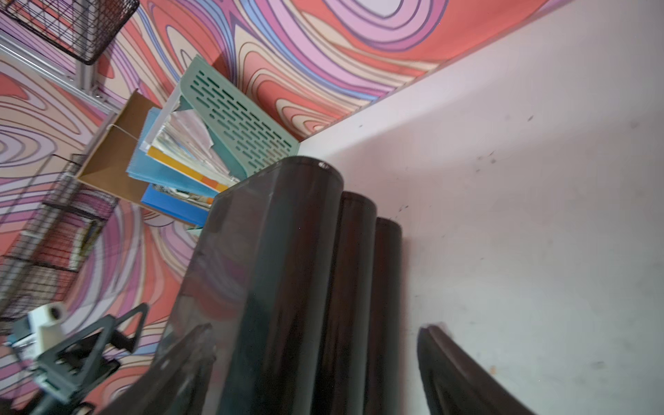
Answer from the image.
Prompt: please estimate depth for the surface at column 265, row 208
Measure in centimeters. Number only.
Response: 19.7

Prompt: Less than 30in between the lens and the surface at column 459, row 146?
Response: yep

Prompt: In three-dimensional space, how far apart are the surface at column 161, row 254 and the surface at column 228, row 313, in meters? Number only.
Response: 0.724

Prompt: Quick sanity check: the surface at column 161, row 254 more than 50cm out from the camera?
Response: yep

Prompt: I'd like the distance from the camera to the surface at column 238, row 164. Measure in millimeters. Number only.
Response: 506

